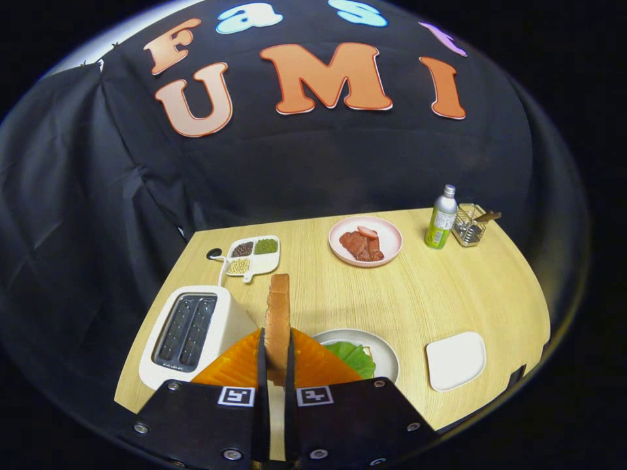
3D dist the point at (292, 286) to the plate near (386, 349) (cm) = 26.4
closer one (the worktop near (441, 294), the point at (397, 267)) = worktop near (441, 294)
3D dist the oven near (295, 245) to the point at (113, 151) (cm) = Not in the image.
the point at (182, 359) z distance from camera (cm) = 17.7
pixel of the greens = (355, 357)
